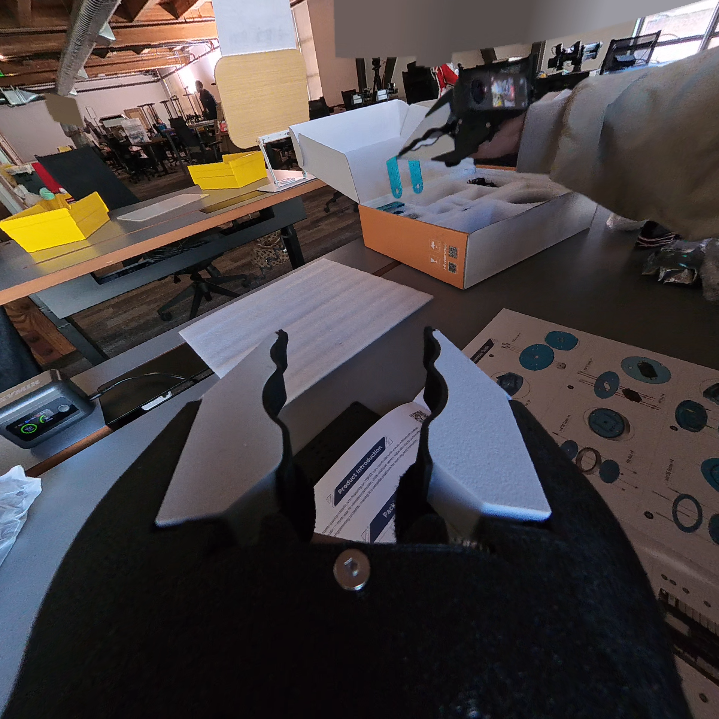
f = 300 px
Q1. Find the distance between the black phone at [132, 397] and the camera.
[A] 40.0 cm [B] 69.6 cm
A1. A

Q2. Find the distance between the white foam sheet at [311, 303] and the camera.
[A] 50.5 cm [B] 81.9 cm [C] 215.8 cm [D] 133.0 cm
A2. A

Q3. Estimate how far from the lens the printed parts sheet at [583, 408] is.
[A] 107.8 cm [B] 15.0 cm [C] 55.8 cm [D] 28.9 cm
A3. D

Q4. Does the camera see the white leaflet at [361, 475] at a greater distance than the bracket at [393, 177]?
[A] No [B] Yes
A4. A

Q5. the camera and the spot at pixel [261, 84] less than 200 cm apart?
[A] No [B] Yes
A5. B

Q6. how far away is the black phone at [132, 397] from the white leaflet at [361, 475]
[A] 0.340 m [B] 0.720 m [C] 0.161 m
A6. A

